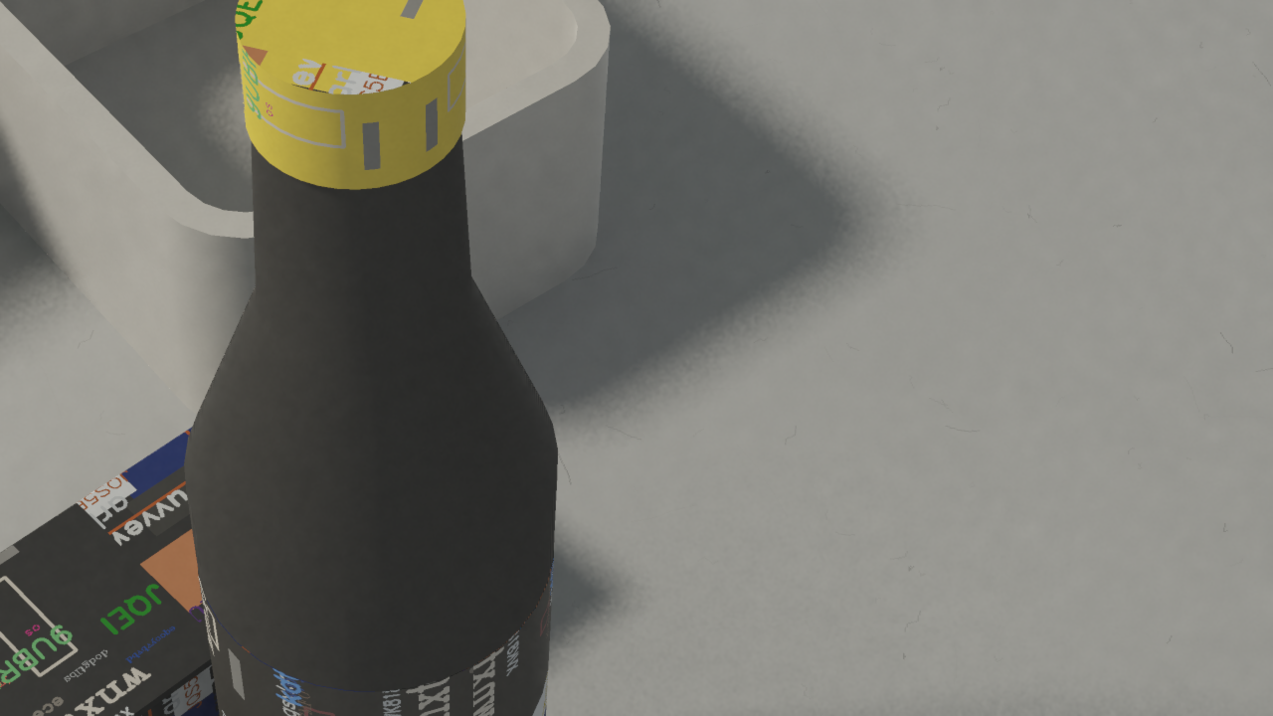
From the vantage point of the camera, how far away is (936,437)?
55.9 cm

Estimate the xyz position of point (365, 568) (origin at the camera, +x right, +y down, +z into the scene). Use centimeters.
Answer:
(-4.1, 3.2, 34.7)

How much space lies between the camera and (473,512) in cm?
35.0

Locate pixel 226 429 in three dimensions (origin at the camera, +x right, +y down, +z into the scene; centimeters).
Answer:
(-6.2, 1.1, 34.9)

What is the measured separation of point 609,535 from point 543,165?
8.9cm

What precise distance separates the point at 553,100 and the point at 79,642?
16.6 cm

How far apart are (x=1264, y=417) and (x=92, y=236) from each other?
0.289m

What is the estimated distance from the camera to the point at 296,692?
1.222 feet

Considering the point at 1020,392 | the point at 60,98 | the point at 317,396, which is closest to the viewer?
the point at 317,396

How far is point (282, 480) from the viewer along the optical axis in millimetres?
343

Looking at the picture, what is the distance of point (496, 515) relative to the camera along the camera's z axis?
1.161 ft

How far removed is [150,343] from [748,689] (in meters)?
0.166

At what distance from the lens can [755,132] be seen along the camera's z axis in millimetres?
625

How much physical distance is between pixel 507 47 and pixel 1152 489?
194 mm

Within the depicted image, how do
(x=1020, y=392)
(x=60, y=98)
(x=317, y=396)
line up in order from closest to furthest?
(x=317, y=396) → (x=60, y=98) → (x=1020, y=392)

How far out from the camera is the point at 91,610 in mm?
465

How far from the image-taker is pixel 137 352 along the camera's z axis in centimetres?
56.1

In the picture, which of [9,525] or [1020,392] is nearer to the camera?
[9,525]

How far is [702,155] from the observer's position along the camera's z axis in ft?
2.028

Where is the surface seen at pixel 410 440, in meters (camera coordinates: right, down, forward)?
(-0.033, 0.012, 0.338)

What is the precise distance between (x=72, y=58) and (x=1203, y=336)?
30.9 centimetres

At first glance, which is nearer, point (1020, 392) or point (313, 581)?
point (313, 581)
